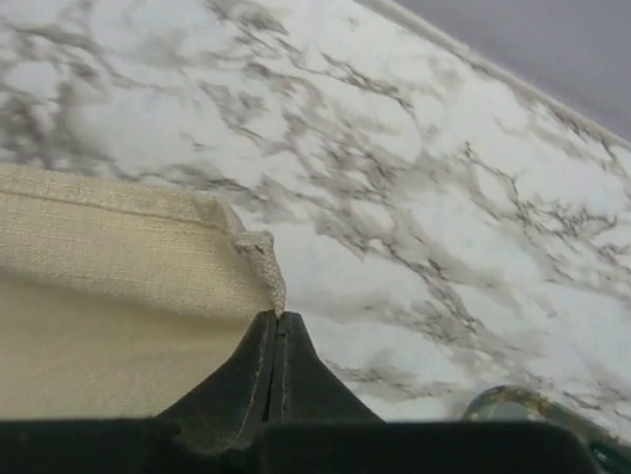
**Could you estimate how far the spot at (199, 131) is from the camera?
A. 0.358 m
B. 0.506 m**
B. 0.506 m

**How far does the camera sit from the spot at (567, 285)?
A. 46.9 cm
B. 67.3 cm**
A. 46.9 cm

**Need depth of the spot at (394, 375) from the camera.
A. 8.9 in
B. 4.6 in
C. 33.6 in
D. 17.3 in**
D. 17.3 in

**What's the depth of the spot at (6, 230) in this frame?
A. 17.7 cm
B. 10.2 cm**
A. 17.7 cm

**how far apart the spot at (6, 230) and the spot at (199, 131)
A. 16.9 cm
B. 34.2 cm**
B. 34.2 cm

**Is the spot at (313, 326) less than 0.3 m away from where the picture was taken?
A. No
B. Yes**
A. No

